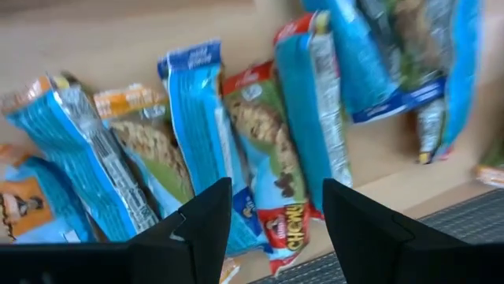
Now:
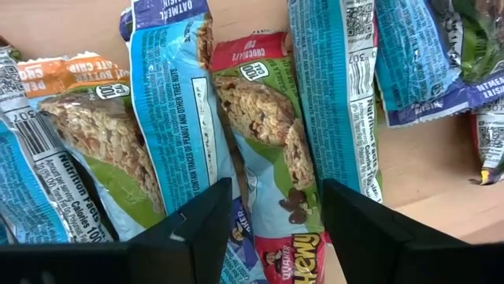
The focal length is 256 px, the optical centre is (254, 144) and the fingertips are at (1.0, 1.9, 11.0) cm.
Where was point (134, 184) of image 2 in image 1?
[173, 174]
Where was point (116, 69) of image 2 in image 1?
[154, 94]
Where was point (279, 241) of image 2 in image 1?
[276, 211]
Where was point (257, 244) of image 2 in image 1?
[260, 215]
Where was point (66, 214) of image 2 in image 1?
[126, 197]
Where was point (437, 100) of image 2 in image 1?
[384, 104]
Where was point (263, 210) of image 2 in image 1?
[262, 190]
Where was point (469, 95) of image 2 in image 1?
[407, 100]
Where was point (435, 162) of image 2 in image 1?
[390, 148]
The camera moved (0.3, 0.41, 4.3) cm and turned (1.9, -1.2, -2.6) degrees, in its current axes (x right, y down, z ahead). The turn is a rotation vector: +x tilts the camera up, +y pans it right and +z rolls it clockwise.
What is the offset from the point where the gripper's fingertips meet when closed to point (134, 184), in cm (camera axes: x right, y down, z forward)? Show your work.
In image 1: (173, 174)
Lens distortion: small
Without the rotation = (173, 174) rotated by (-1.9, 1.2, 2.6) degrees = (177, 179)
Disparity in x = 177 - 134 = 43 px
Pixels from centre = 177 - 254 = -77 px
Depth = (focal length * move right - pixels from centre * move ahead) / disparity = (256 * 0.3 - (-77) * 4.3) / 43 = (76.8 - (-331.1)) / 43 = 407.9 / 43 = 9.5 cm
Right of the camera = (x - centre x) * depth / focal length = (134 - 254) * 9.5 / 256 = -4.5 cm
Down from the camera = (y - centre y) * depth / focal length = (184 - 144) * 9.5 / 256 = 1.5 cm
From the fingertips = (right, down, depth) - fingertips = (-4.5, 1.5, 9.5) - (1.0, 1.9, 11.0) = (-5.5, -0.4, -1.5) cm
Is that point where the fingertips would close? no
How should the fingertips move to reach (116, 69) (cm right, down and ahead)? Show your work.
In image 1: (154, 94)
Lens distortion: small
Without the rotation = (154, 94) rotated by (-1.9, 1.2, 2.6) degrees = (163, 99)
Disparity in x = 163 - 116 = 47 px
Pixels from centre = 163 - 254 = -91 px
Depth = (focal length * move right - pixels from centre * move ahead) / disparity = (256 * 0.3 - (-91) * 4.3) / 47 = (76.8 - (-391.3)) / 47 = 468.1 / 47 = 10.0 cm
Right of the camera = (x - centre x) * depth / focal length = (116 - 254) * 10.0 / 256 = -5.4 cm
Down from the camera = (y - centre y) * depth / focal length = (69 - 144) * 10.0 / 256 = -2.9 cm
From the fingertips = (right, down, depth) - fingertips = (-5.4, -2.9, 10.0) - (1.0, 1.9, 11.0) = (-6.4, -4.8, -1.0) cm
Is that point where the fingertips would close? no
